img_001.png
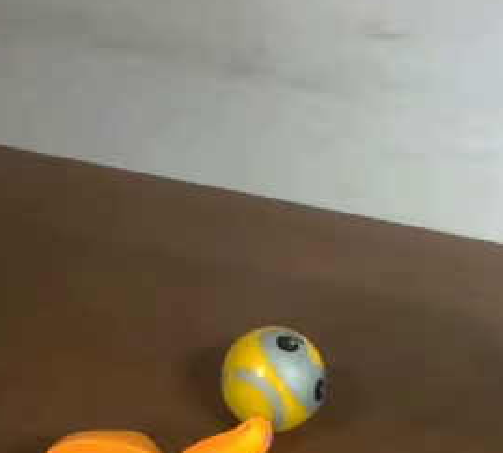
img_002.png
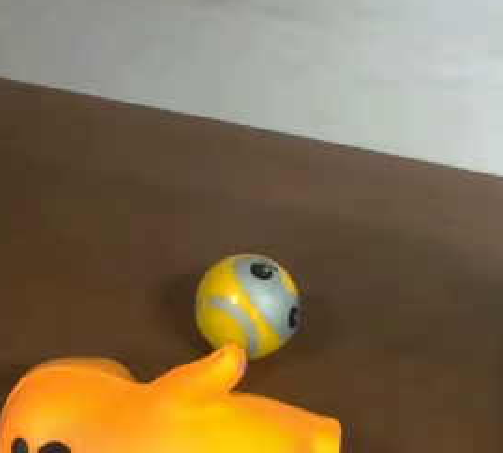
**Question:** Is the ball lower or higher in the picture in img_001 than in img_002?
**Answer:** lower

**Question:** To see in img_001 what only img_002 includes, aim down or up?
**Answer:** down

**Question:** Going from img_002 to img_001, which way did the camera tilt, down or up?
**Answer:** up

